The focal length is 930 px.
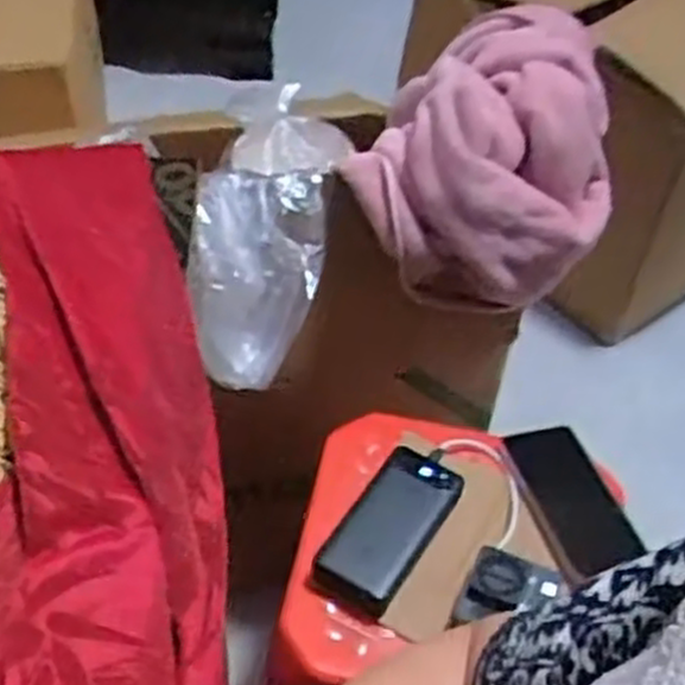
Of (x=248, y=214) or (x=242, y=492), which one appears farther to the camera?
(x=242, y=492)

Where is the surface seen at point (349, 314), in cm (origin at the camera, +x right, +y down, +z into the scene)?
(0.7, -3.0, 100.1)

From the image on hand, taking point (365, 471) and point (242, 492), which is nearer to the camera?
point (365, 471)

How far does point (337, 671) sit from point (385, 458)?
23.0 cm

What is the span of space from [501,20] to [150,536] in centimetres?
72.9

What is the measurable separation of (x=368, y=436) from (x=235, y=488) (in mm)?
282

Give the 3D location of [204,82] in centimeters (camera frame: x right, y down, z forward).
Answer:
(-32.7, -61.4, 224.1)

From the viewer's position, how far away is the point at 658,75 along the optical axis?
1393mm

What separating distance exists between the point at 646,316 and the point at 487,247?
0.94 m

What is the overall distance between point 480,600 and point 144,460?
1.300 feet

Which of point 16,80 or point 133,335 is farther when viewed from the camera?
point 16,80

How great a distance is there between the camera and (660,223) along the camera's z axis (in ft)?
4.91

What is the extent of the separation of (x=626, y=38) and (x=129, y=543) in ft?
4.04

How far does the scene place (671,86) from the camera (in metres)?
1.39

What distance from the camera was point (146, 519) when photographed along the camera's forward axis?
17.39 inches

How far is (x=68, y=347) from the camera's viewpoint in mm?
503

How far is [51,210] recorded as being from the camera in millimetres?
562

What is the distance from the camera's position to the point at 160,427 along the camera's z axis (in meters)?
0.48

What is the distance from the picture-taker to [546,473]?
0.91 metres

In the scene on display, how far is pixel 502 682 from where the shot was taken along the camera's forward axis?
1.162 ft

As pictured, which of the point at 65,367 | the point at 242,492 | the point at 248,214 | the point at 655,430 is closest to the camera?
the point at 65,367

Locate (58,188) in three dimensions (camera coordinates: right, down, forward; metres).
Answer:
(-0.176, -0.096, 0.579)

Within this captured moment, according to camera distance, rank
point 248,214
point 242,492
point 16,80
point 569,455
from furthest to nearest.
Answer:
point 16,80, point 242,492, point 569,455, point 248,214
